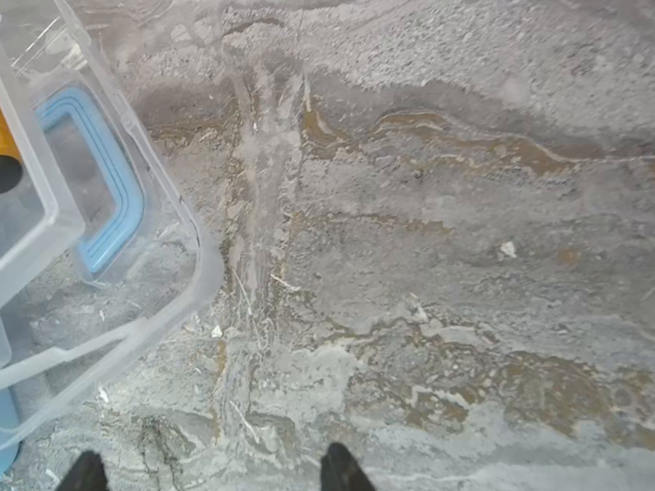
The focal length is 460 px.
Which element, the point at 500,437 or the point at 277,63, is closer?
the point at 500,437

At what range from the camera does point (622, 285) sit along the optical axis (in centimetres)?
22.1

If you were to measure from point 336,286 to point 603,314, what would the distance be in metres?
0.105

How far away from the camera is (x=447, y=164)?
0.788ft

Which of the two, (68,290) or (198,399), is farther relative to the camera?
(68,290)

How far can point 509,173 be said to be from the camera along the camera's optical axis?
23.5 centimetres

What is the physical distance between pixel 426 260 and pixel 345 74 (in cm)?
10.4

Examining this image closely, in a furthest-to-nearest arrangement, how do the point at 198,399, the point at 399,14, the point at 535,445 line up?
the point at 399,14 → the point at 198,399 → the point at 535,445

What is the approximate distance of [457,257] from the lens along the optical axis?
0.232 metres

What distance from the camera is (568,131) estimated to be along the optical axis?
234 mm

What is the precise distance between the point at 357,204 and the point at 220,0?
15.9cm

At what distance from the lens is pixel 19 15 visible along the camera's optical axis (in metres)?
0.319

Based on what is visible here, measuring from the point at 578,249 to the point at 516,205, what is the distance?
0.028 m

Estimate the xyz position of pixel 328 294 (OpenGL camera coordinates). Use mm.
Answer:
(-2, -23, -238)

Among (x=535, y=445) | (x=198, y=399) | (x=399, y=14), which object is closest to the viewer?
(x=535, y=445)

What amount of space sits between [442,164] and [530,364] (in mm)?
90

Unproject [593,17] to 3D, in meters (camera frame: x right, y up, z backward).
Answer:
(0.116, 0.099, -0.242)

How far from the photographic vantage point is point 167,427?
0.780ft

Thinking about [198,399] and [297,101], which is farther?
[297,101]

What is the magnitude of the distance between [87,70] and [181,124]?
0.319ft

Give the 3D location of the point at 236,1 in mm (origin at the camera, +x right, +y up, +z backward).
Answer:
(-59, 148, -280)

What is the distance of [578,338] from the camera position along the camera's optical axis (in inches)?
8.64

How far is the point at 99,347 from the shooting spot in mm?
251
